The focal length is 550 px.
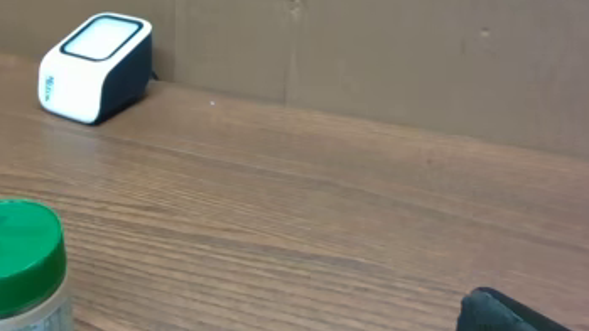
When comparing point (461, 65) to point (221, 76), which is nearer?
point (461, 65)

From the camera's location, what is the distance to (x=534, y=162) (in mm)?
580

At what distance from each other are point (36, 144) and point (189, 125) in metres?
0.160

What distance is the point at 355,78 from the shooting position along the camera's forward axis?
2.043ft

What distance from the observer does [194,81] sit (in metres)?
0.676

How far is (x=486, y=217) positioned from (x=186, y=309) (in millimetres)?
267

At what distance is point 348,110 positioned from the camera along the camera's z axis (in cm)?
64.2

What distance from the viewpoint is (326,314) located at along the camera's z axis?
366mm

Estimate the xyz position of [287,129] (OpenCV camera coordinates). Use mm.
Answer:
(-9, -40, 594)

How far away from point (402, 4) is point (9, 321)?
47.3cm

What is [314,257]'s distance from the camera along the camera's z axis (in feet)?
1.354

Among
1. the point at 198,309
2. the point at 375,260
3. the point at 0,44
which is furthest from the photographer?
the point at 0,44

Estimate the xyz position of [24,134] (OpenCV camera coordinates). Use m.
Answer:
(-0.274, -0.030, 0.522)

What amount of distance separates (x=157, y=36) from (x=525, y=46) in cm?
40.6

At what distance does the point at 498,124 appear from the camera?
60.9 centimetres

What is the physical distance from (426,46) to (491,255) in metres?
0.239

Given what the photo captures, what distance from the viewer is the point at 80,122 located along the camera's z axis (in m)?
0.556

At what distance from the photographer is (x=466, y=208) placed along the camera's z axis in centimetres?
49.5

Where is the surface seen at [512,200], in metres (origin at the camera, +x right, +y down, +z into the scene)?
(0.184, 0.028, 0.514)

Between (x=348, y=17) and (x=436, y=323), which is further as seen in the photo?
(x=348, y=17)

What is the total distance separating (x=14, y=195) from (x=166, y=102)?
235mm

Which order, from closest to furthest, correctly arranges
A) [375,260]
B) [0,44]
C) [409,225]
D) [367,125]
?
[375,260] < [409,225] < [367,125] < [0,44]

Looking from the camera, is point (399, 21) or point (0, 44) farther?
point (0, 44)
